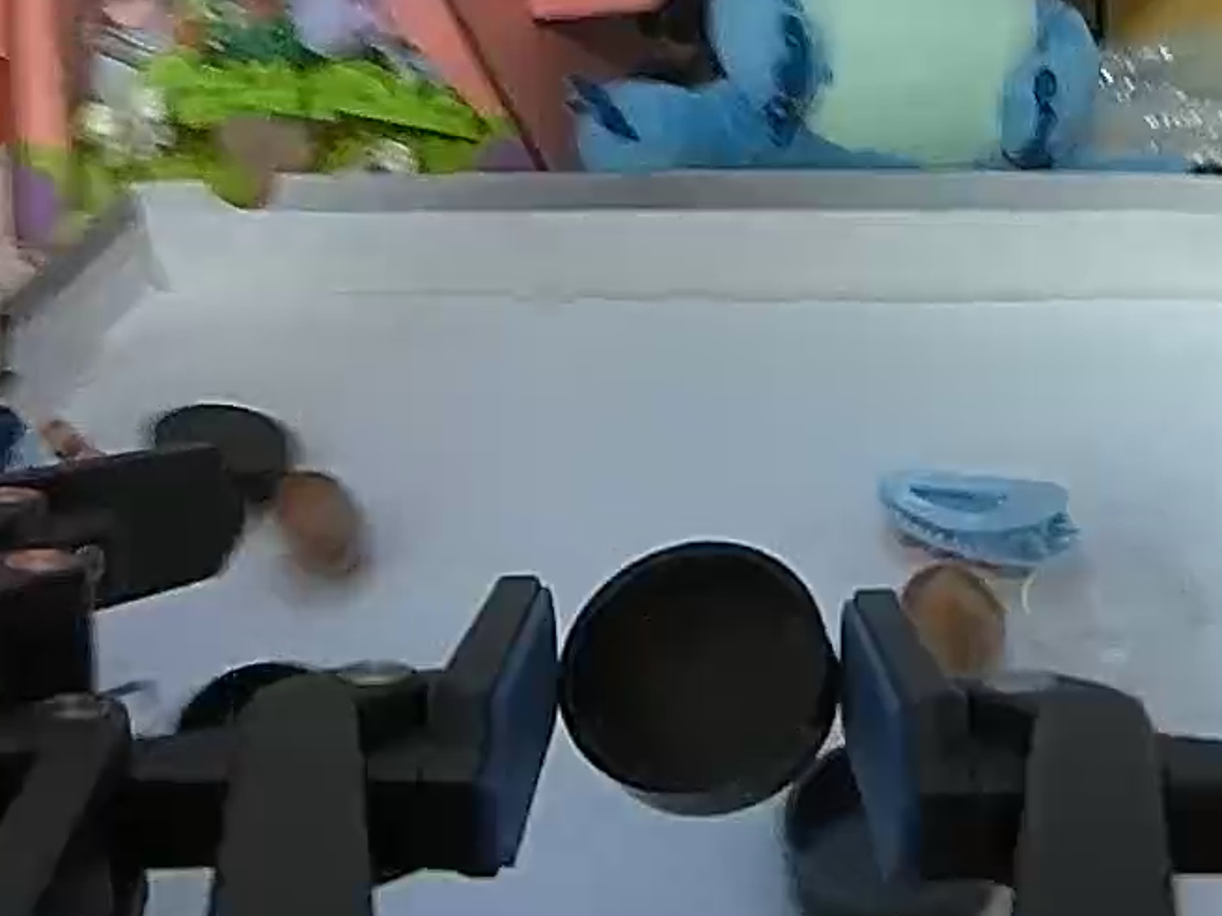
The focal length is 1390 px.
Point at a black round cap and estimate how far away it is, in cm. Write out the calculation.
Location: (694, 687)
Opposite edges: (698, 543), (698, 814)
Size in the image = 814 - 543 = 271 px
Real size ≈ 2.9 cm
Depth = focal length * real size / size in the image = 1390 * 2.9 / 271 = 14.9 cm
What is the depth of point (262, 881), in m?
0.07
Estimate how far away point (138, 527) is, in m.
0.16
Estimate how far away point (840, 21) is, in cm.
32.6
